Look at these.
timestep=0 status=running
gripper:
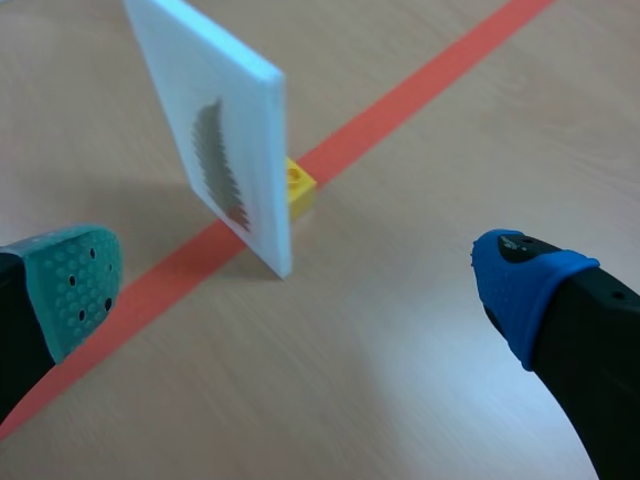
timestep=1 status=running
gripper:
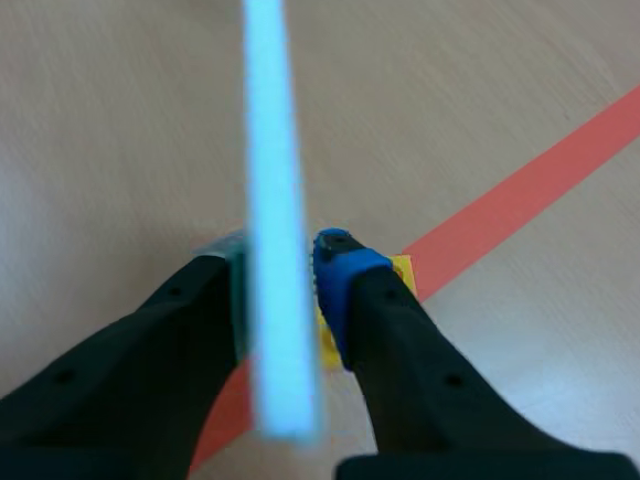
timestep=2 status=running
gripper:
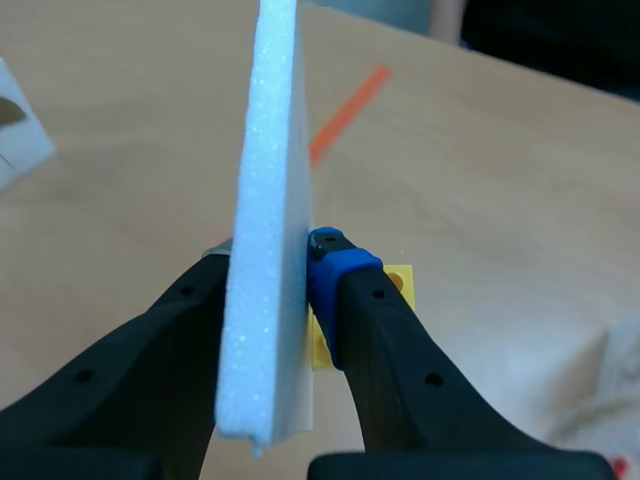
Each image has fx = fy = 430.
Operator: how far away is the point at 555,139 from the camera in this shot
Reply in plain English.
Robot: 46 cm, roughly.
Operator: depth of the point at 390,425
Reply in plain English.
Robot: Looks like 7 cm.
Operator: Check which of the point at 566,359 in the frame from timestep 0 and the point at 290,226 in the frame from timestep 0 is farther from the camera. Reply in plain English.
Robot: I think the point at 290,226 in the frame from timestep 0.
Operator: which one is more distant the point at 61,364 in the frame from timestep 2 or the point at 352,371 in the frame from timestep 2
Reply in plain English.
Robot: It would be the point at 61,364 in the frame from timestep 2.
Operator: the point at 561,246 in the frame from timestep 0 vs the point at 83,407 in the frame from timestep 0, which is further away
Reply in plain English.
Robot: The point at 561,246 in the frame from timestep 0 is more distant.
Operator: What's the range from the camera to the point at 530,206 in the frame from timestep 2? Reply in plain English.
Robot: Roughly 40 cm from the viewpoint.
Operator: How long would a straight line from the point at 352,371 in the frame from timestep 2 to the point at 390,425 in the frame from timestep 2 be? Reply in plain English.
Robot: Around 3 cm.
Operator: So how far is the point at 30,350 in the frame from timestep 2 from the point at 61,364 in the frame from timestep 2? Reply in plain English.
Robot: Looks like 3 cm.
